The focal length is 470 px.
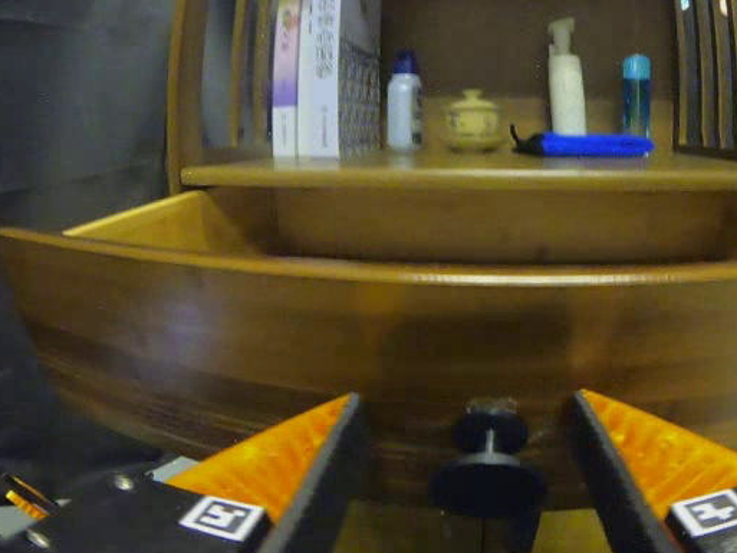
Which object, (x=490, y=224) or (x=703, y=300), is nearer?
(x=703, y=300)

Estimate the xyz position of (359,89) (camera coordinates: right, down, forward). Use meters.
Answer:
(-0.016, -0.237, 0.490)

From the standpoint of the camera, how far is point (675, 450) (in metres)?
0.096

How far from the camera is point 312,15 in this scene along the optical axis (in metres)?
0.400

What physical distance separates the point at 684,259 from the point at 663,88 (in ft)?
1.078

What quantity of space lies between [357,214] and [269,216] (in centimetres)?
9.0

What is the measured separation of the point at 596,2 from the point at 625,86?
0.185 metres

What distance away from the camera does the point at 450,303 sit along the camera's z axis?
152 millimetres

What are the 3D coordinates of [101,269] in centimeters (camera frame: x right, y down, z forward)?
(-12.3, 0.2, 19.1)

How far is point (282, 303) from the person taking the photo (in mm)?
168

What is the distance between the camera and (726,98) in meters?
0.364

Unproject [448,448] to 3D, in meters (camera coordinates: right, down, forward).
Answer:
(0.029, 0.081, 0.177)

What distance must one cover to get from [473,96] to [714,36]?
12.13 inches

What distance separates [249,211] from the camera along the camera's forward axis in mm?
430

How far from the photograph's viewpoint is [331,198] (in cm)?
45.1

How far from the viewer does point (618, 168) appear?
0.987 ft

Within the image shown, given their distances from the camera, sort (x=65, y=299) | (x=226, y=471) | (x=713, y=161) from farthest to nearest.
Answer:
(x=713, y=161) → (x=65, y=299) → (x=226, y=471)

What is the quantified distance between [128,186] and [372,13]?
616 millimetres

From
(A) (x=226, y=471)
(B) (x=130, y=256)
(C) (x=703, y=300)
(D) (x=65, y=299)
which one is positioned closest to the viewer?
(A) (x=226, y=471)

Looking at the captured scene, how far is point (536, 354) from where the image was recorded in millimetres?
152

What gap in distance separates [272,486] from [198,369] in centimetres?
10.4

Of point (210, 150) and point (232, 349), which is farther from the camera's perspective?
point (210, 150)

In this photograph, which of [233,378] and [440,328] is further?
[233,378]
